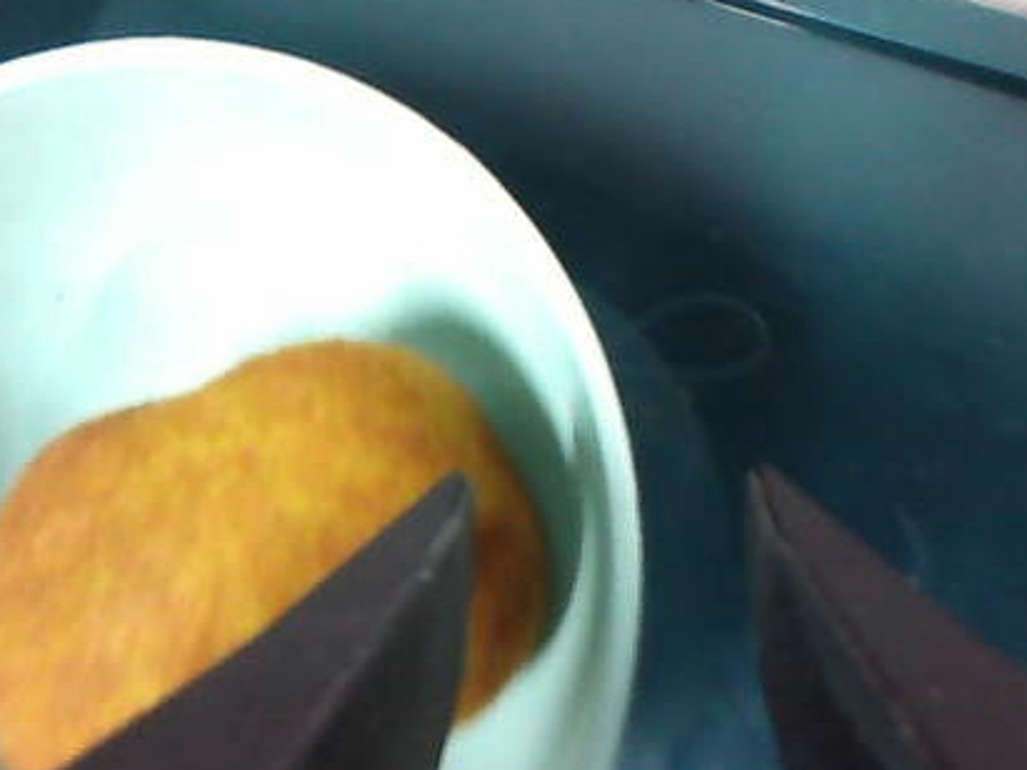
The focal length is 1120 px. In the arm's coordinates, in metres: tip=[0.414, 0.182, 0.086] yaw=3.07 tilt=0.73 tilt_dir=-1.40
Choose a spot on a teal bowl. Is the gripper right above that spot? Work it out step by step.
Teal bowl: pixel (88, 218)
Going straight down, the gripper lands at: (613, 510)
Error right in the image ≈ -0.078 m
Error up in the image ≈ 0.043 m
Image right, in the arm's axes = (cos(yaw), sin(yaw)) = (cos(3.07), sin(3.07)) = (-0.997, 0.072)
Image up, in the arm's axes = (-sin(yaw), cos(yaw)) = (-0.072, -0.997)
Move = error right × image right + error up × image up = -0.078 × (-0.997, 0.072) + 0.043 × (-0.072, -0.997) = (0.075, -0.048) m
Target = tip + move = (0.414, 0.182) + (0.075, -0.048) = (0.489, 0.134) m
Length of the move = √(0.075² + (-0.048)²) = 0.089 m
Lined up (within 0.02 m)? 0.089 ≥ 0.02, so no
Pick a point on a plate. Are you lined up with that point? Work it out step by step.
Plate: pixel (985, 293)
Going straight down, the gripper lands at: (613, 510)
Error right in the image ≈ 0.047 m
Error up in the image ≈ 0.034 m
Image right, in the arm's axes = (cos(yaw), sin(yaw)) = (cos(3.07), sin(3.07)) = (-0.997, 0.072)
Image up, in the arm's axes = (-sin(yaw), cos(yaw)) = (-0.072, -0.997)
Move = error right × image right + error up × image up = 0.047 × (-0.997, 0.072) + 0.034 × (-0.072, -0.997) = (-0.049, -0.031) m
Target = tip + move = (0.414, 0.182) + (-0.049, -0.031) = (0.365, 0.151) m
Length of the move = √((-0.049)² + (-0.031)²) = 0.058 m
Lined up (within 0.02 m)? 0.058 ≥ 0.02, so no
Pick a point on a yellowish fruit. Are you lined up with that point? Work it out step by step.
Yellowish fruit: pixel (213, 546)
Going straight down, the gripper lands at: (613, 510)
Error right in the image ≈ -0.046 m
Error up in the image ≈ -0.004 m
Image right, in the arm's axes = (cos(yaw), sin(yaw)) = (cos(3.07), sin(3.07)) = (-0.997, 0.072)
Image up, in the arm's axes = (-sin(yaw), cos(yaw)) = (-0.072, -0.997)
Move = error right × image right + error up × image up = -0.046 × (-0.997, 0.072) + (-0.004) × (-0.072, -0.997) = (0.046, 0.001) m
Target = tip + move = (0.414, 0.182) + (0.046, 0.001) = (0.460, 0.183) m
Length of the move = √(0.046² + 0.001²) = 0.046 m
Lined up (within 0.02 m)? 0.046 ≥ 0.02, so no
